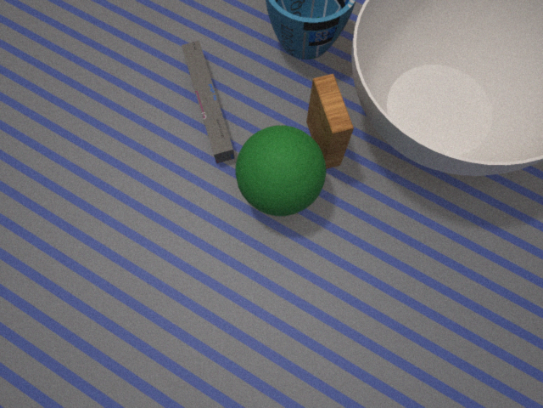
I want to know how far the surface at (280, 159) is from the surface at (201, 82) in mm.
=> about 123 mm
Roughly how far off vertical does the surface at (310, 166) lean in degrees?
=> about 50 degrees
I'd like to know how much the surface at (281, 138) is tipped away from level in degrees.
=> about 20 degrees
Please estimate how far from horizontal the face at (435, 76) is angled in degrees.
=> about 0 degrees
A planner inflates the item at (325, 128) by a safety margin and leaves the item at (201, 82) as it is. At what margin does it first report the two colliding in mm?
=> about 67 mm
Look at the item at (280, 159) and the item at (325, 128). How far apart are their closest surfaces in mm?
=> about 5 mm
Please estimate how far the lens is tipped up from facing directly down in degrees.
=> about 19 degrees
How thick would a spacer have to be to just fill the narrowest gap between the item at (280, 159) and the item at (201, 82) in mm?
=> about 14 mm
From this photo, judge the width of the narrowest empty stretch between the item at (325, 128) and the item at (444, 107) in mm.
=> about 12 mm
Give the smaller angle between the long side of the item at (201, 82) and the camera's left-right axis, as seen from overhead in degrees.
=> about 73 degrees
